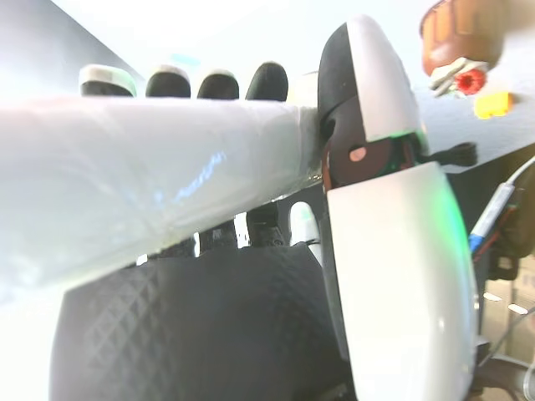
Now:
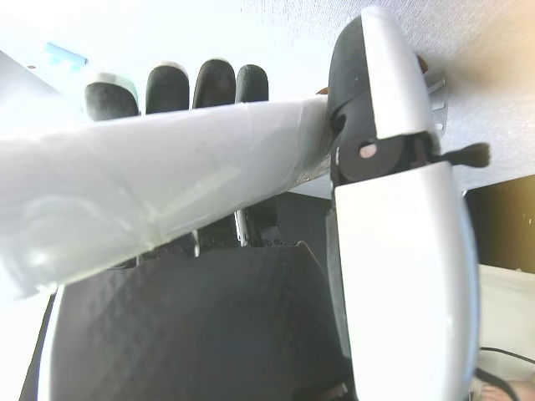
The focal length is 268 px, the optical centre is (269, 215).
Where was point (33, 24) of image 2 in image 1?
[159, 44]
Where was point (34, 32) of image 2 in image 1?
[159, 50]
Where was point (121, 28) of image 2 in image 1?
[227, 33]
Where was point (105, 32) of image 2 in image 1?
[213, 39]
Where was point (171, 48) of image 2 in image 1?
[264, 43]
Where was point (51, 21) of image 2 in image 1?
[174, 38]
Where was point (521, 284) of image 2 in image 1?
out of view
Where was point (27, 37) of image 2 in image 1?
[152, 56]
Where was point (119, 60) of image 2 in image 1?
[220, 62]
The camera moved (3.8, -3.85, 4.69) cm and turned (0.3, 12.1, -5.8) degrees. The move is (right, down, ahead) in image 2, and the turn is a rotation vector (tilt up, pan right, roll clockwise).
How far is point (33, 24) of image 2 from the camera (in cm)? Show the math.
In image 1: (159, 44)
Lens distortion: too large to triangulate
Estimated depth ≈ 19.6 cm
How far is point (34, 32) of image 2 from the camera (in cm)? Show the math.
In image 1: (159, 50)
Lens distortion: too large to triangulate
Estimated depth ≈ 20.4 cm
